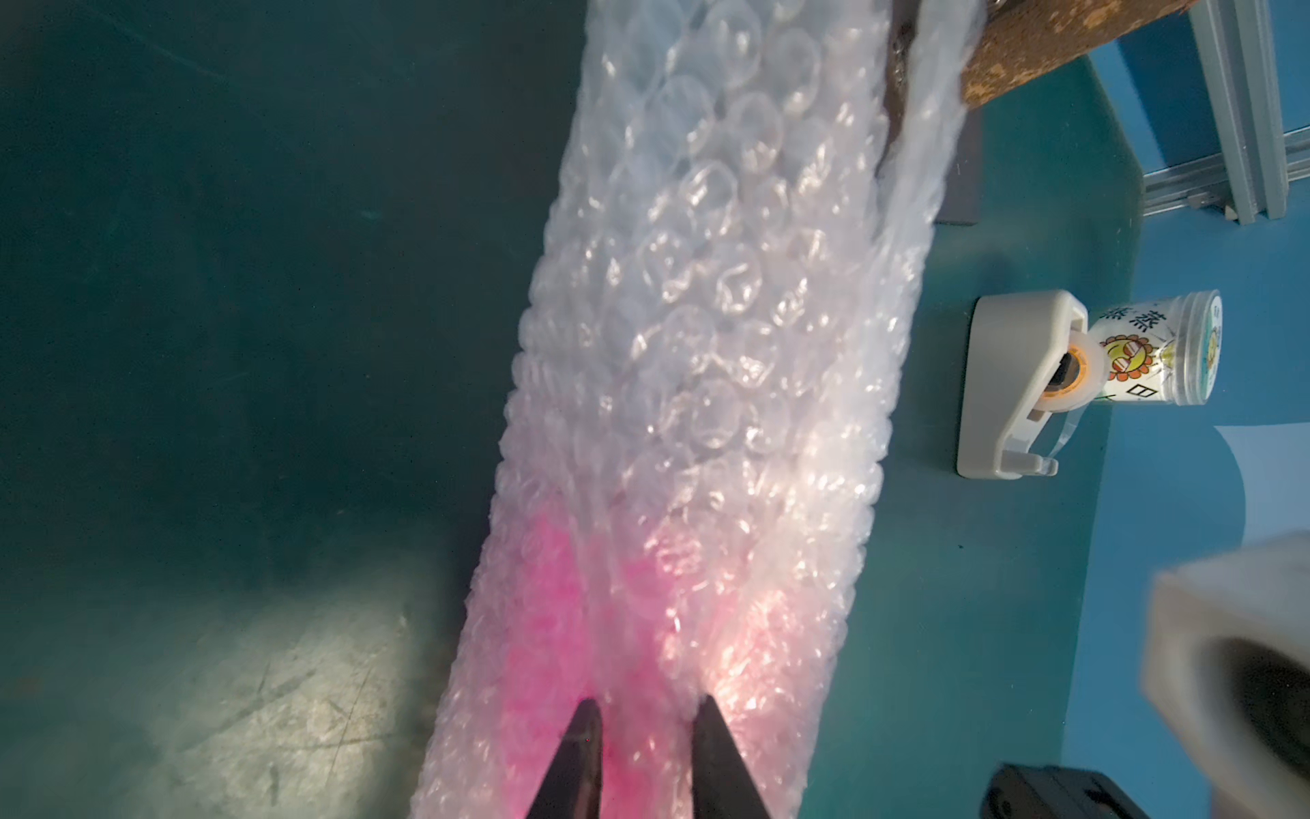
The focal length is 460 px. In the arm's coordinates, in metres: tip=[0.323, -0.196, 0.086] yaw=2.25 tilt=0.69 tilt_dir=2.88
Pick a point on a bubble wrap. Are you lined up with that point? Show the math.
Bubble wrap: at (698, 168)
Going straight down, the gripper lands at: (650, 678)
Gap right in the image ≈ -0.004 m
Gap up in the image ≈ 0.088 m
Image right, in the arm's axes = (cos(yaw), sin(yaw)) = (cos(2.25), sin(2.25)) = (-0.628, 0.778)
Image up, in the arm's axes = (-sin(yaw), cos(yaw)) = (-0.778, -0.628)
Move = gap right * image right + gap up * image up = -0.004 * (-0.628, 0.778) + 0.088 * (-0.778, -0.628) = (-0.066, -0.058) m
Target = tip + move = (0.323, -0.196) + (-0.066, -0.058) = (0.257, -0.254) m
Length of the move = sqrt((-0.066)^2 + (-0.058)^2) = 0.088 m
Lined up (within 0.02 m)? 0.088 >= 0.02, so no
